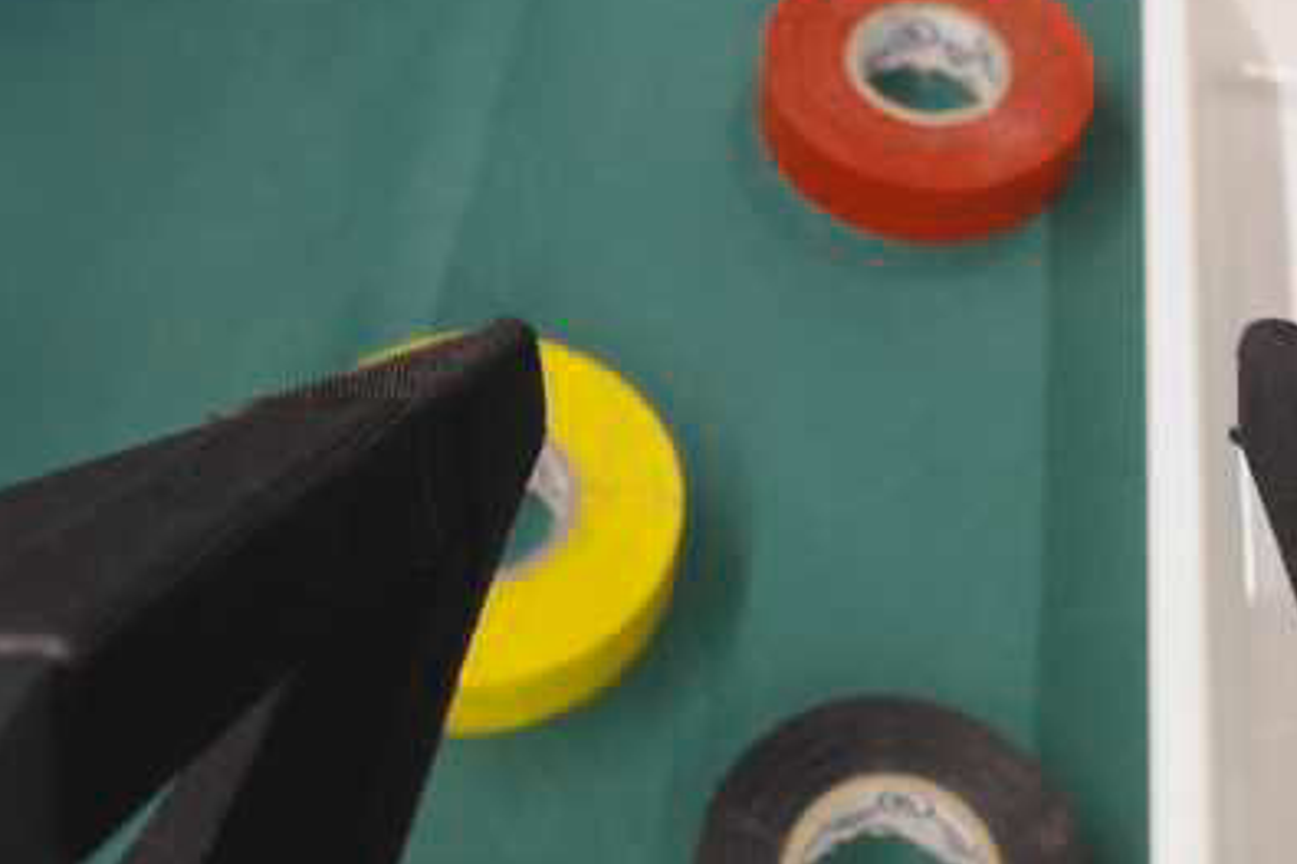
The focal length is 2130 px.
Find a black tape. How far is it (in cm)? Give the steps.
Location: (852, 740)
Opposite edges: (701, 844), (1078, 844)
Span in pixels = 1078 - 701 = 377 px
Actual span ≈ 6.3 cm
Depth = focal length × actual span / span in pixels = 2130 × 6.3 / 377 = 35.6 cm
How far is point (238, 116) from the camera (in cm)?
44.2
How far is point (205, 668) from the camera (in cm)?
9.9
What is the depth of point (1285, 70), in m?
0.490
